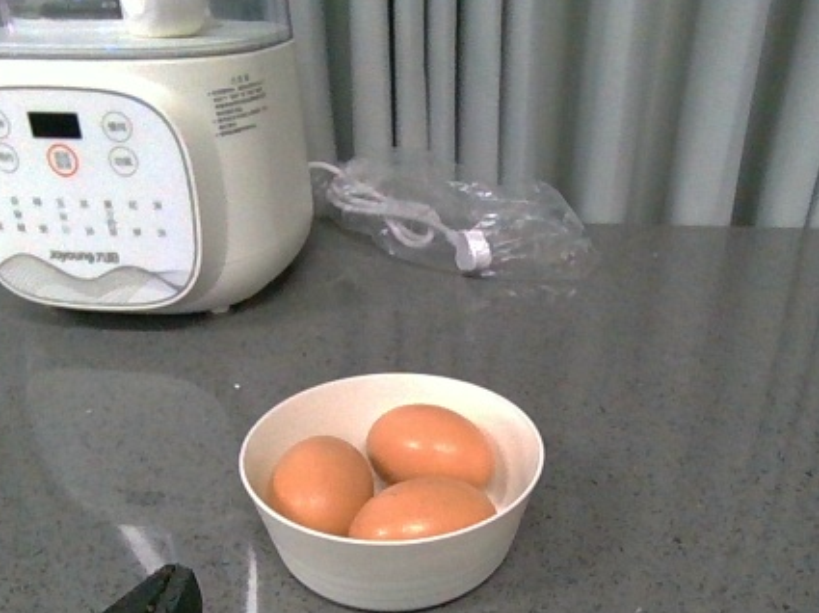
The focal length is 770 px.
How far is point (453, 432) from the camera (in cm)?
32.8
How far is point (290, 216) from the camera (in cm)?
54.0
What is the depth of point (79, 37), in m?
0.44
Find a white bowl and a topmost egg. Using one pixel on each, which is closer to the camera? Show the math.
White bowl: at (409, 573), depth: about 27.1 cm
Topmost egg: at (415, 442), depth: about 32.7 cm
Depths: 27.1 < 32.7
Closer: white bowl
